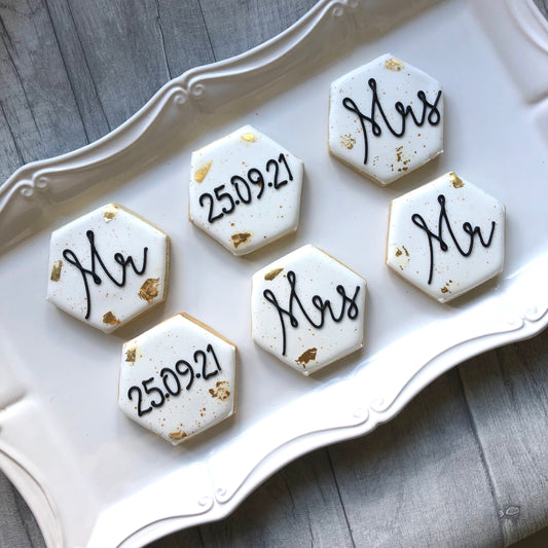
the white iced cookie seen at column 386, row 118 breadth - 61 millimetres
